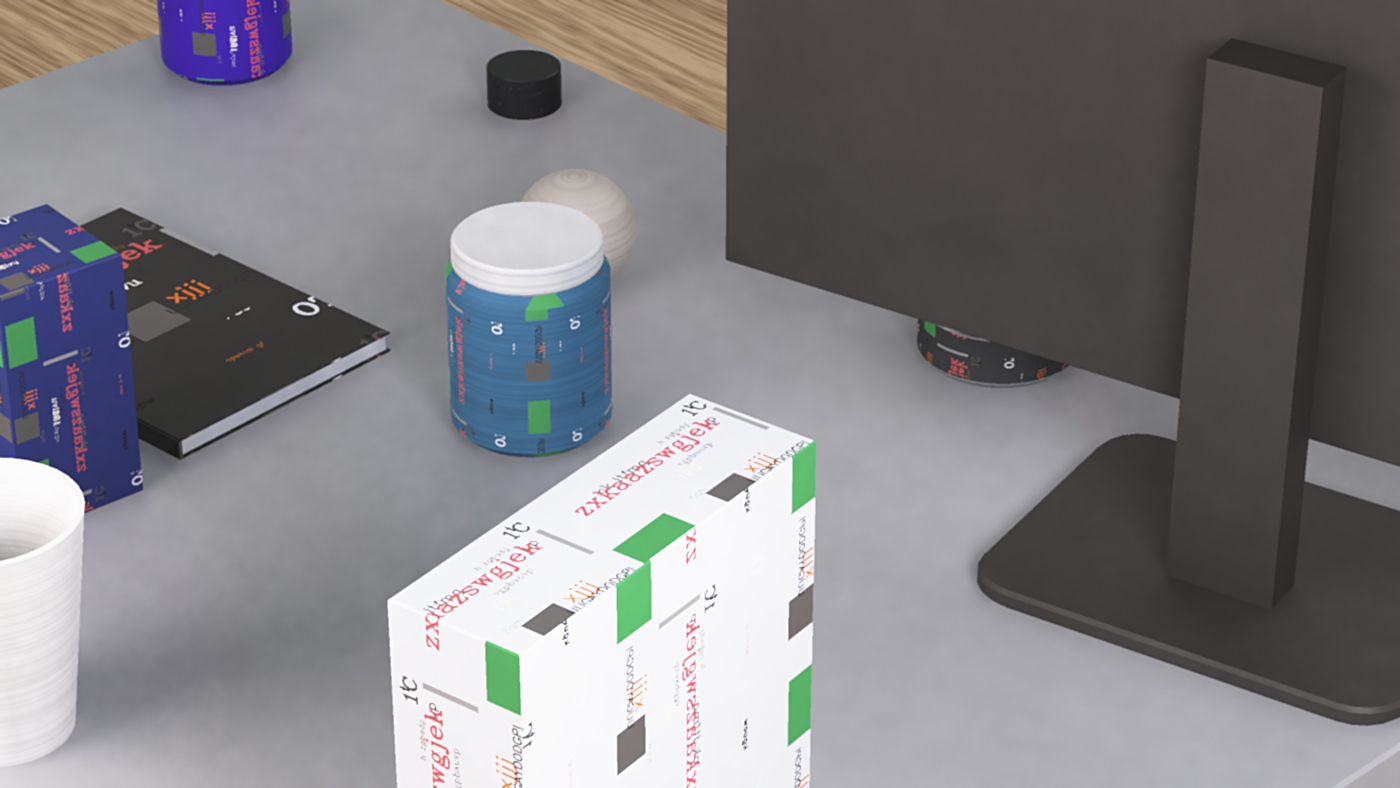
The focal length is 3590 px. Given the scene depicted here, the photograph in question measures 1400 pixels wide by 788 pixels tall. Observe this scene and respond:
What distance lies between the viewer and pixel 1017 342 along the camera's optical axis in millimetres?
1730

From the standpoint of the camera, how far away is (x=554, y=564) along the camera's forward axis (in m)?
1.312

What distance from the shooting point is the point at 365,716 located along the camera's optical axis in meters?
1.624

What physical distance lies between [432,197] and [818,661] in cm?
51.2

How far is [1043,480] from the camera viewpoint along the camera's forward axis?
1799mm

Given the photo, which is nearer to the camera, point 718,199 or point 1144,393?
point 1144,393

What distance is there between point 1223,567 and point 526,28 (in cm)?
271.7

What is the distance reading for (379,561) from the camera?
1.735 m

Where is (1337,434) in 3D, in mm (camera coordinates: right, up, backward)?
(293, -19, -1651)

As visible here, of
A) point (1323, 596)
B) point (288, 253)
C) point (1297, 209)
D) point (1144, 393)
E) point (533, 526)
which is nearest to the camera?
point (533, 526)

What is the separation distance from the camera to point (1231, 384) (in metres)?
1.639

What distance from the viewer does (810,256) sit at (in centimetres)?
177.8

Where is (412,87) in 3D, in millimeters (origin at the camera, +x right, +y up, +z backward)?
(-175, 187, -2191)

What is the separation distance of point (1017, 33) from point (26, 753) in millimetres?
554

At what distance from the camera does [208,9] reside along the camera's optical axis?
2160 millimetres

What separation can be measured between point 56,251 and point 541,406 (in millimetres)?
252

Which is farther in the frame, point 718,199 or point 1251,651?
point 718,199
